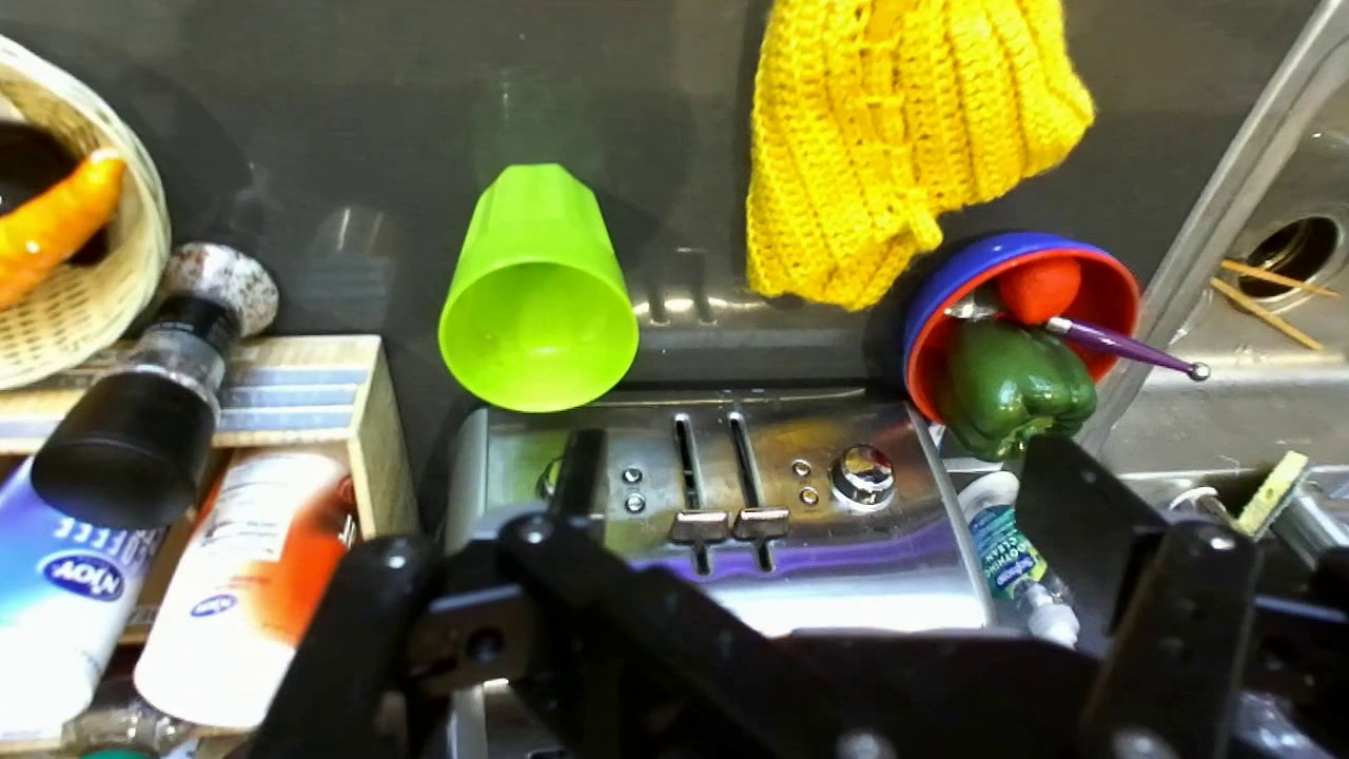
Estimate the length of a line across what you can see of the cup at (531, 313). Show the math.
Physical size ≈ 11.9 cm
Endpoints: (492, 183), (560, 409)
Size in pixels = √((560 - 492)² + (409 - 183)²) = 236 px
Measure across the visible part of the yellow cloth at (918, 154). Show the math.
Physical size ≈ 16.3 cm
Endpoints: (751, 154), (1066, 154)
Size in pixels = 1066 - 751 = 315 px
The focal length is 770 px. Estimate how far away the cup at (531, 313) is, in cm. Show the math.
Distance = focal length · physical size / size in pixels = 770 · 11.9 / 236 = 38.8 cm
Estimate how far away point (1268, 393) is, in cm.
77.6
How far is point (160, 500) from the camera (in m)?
0.321
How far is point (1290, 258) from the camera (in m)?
0.732
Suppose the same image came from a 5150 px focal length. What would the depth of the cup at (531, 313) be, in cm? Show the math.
Distance = focal length · physical size / size in pixels = 5150 · 11.9 / 236 = 259.7 cm
